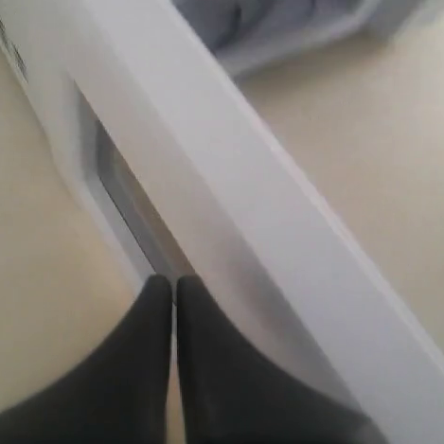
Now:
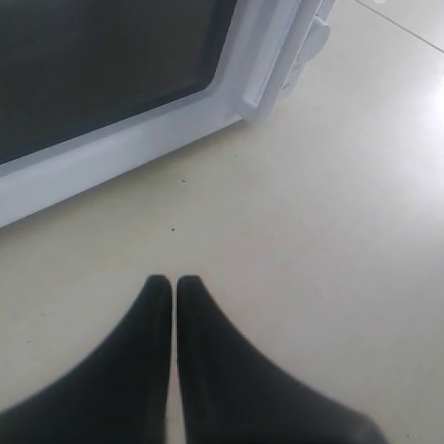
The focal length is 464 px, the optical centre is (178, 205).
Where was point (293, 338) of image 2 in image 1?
[386, 277]
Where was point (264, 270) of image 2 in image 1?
[369, 208]
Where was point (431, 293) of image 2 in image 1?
out of view
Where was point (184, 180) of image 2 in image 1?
[299, 104]
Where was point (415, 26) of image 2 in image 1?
out of view
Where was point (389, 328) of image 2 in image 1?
out of view
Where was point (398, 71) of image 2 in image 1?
out of view
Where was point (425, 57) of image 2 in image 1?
out of view
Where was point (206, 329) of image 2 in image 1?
on the gripper
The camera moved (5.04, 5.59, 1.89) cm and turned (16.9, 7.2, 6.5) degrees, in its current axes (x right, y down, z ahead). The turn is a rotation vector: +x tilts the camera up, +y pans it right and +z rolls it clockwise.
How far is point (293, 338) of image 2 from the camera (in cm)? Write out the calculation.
Match in image 1: (386, 277)
Lens distortion: small
Without the rotation = (386, 277) rotated by (-16.9, -7.2, -6.5) degrees = (348, 398)
Shift in y = 398 - 338 = 60 px
Pixels from centre = 398 - 205 = 193 px
Depth = (focal length * move down - pixels from centre * move ahead) / shift = (464 * 5.59 - 193 * 1.89) / 60 = (2593.76 - 364.77) / 60 = 2228.99 / 60 = 37.1 cm
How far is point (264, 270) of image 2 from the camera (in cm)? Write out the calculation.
Match in image 1: (369, 208)
Lens distortion: small
Without the rotation = (369, 208) rotated by (-16.9, -7.2, -6.5) degrees = (317, 327)
Shift in y = 327 - 270 = 57 px
Pixels from centre = 327 - 205 = 122 px
Depth = (focal length * move down - pixels from centre * move ahead) / shift = (464 * 5.59 - 122 * 1.89) / 57 = (2593.76 - 230.58) / 57 = 2363.18 / 57 = 41.5 cm
